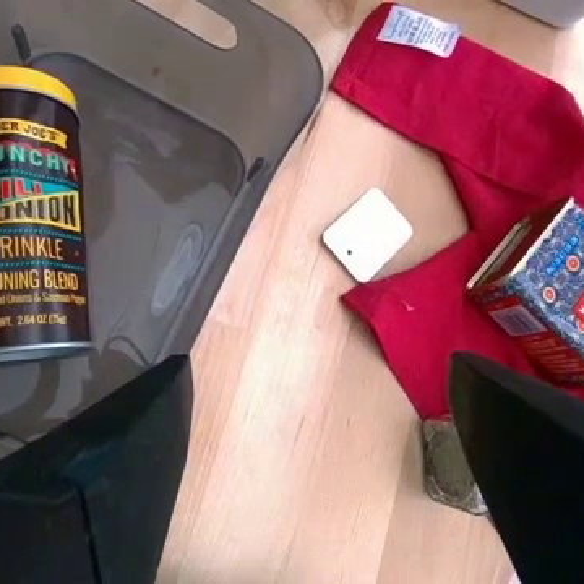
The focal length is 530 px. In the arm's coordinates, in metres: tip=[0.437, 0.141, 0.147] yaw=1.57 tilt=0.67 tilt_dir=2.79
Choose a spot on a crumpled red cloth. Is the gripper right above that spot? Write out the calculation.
Crumpled red cloth: at (528, 146)
Where the gripper would land: (207, 410)
Gap right in the image: about 0.182 m
Gap up in the image: about 0.153 m
Image right, in the arm's axes = (cos(yaw), sin(yaw)) = (cos(1.57), sin(1.57)) = (0.001, 1.000)
Image up, in the arm's axes = (-sin(yaw), cos(yaw)) = (-1.000, 0.001)
Move = gap right * image right + gap up * image up = 0.182 * (0.001, 1.000) + 0.153 * (-1.000, 0.001) = (-0.153, 0.182) m
Goal = tip + move = (0.437, 0.141) + (-0.153, 0.182) = (0.284, 0.323) m
Length of the move = sqrt((-0.153)^2 + 0.182^2) = 0.238 m
Lined up (within 0.02 m)? 0.238 >= 0.02, so no
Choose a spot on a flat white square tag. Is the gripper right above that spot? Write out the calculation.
Flat white square tag: at (367, 232)
Where the gripper would land: (207, 410)
Gap right in the image: about 0.085 m
Gap up in the image: about 0.097 m
Image right, in the arm's axes = (cos(yaw), sin(yaw)) = (cos(1.57), sin(1.57)) = (0.001, 1.000)
Image up, in the arm's axes = (-sin(yaw), cos(yaw)) = (-1.000, 0.001)
Move = gap right * image right + gap up * image up = 0.085 * (0.001, 1.000) + 0.097 * (-1.000, 0.001) = (-0.097, 0.085) m
Goal = tip + move = (0.437, 0.141) + (-0.097, 0.085) = (0.340, 0.226) m
Length of the move = sqrt((-0.097)^2 + 0.085^2) = 0.129 m
Lined up (within 0.02 m)? 0.129 >= 0.02, so no
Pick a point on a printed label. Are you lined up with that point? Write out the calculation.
Printed label: at (15, 211)
Where the gripper would land: (207, 410)
Gap right in the image: about -0.081 m
Gap up in the image: about 0.067 m
Image right, in the arm's axes = (cos(yaw), sin(yaw)) = (cos(1.57), sin(1.57)) = (0.001, 1.000)
Image up, in the arm's axes = (-sin(yaw), cos(yaw)) = (-1.000, 0.001)
Move = gap right * image right + gap up * image up = -0.081 * (0.001, 1.000) + 0.067 * (-1.000, 0.001) = (-0.067, -0.081) m
Goal = tip + move = (0.437, 0.141) + (-0.067, -0.081) = (0.370, 0.060) m
Length of the move = sqrt((-0.067)^2 + (-0.081)^2) = 0.105 m
Lined up (within 0.02 m)? 0.105 >= 0.02, so no
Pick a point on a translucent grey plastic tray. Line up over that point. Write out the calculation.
Translucent grey plastic tray: at (234, 98)
Where the gripper would land: (207, 410)
Gap right in the image: about 0.009 m
Gap up in the image: about 0.167 m
Image right, in the arm's axes = (cos(yaw), sin(yaw)) = (cos(1.57), sin(1.57)) = (0.001, 1.000)
Image up, in the arm's axes = (-sin(yaw), cos(yaw)) = (-1.000, 0.001)
Move = gap right * image right + gap up * image up = 0.009 * (0.001, 1.000) + 0.167 * (-1.000, 0.001) = (-0.167, 0.009) m
Goal = tip + move = (0.437, 0.141) + (-0.167, 0.009) = (0.270, 0.150) m
Length of the move = sqrt((-0.167)^2 + 0.009^2) = 0.167 m
Lined up before moving (within 0.02 m)? 0.167 >= 0.02, so no
